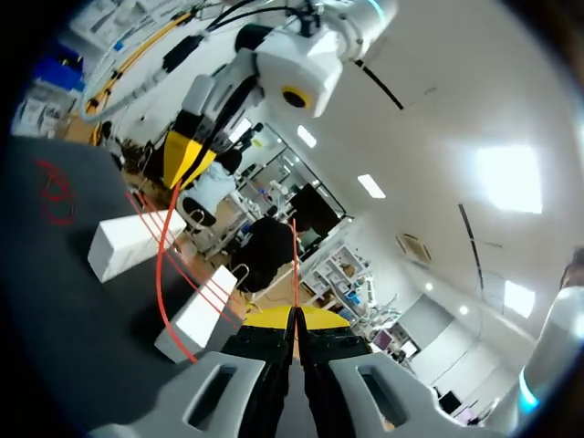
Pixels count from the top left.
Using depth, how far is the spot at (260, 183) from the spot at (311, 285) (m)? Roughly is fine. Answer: 3.30 metres
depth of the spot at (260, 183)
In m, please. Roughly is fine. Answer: 5.72 metres
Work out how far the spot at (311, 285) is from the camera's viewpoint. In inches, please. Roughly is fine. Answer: 185 inches
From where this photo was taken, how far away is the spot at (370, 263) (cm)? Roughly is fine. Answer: 491 centimetres
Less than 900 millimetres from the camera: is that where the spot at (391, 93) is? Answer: no
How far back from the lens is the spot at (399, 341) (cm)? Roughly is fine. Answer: 432 centimetres
